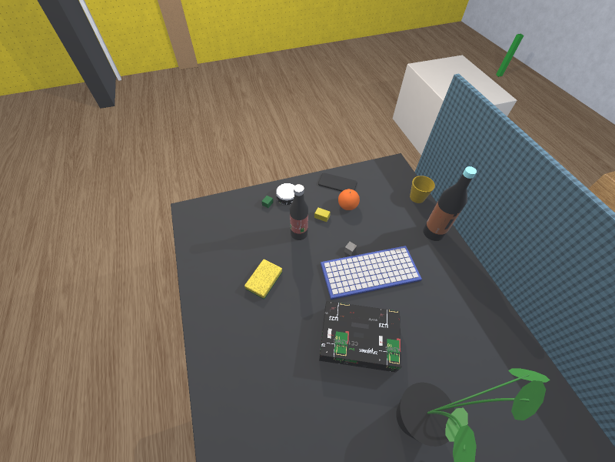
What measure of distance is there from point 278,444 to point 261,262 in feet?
1.60

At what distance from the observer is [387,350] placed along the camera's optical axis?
826 millimetres

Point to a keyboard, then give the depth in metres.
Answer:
(369,272), 1.008 metres

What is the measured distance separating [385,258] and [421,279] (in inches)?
5.06

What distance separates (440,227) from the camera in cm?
103.9

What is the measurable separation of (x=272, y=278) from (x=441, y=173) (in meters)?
0.86

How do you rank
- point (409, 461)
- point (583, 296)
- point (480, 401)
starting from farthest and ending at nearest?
point (583, 296)
point (409, 461)
point (480, 401)

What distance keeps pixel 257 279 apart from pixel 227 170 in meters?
1.65

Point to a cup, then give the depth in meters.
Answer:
(423, 185), 1.202 meters

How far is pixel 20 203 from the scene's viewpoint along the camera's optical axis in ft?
7.25

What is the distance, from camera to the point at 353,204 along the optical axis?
1.12 m

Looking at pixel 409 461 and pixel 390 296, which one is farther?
pixel 390 296

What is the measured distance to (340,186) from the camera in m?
1.23

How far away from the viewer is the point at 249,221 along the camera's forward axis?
3.731 feet

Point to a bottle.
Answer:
(448, 207)

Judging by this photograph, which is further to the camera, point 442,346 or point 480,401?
point 442,346

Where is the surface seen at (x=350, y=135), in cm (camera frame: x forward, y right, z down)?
(270.0, 36.6, -81.5)

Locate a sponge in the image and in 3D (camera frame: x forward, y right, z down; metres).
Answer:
(264, 279), at (0.978, -0.135, 0.149)

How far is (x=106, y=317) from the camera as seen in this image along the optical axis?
175.4 cm

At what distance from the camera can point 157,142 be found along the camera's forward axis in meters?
2.61

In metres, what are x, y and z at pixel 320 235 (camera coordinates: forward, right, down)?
(1.108, 0.047, 0.015)
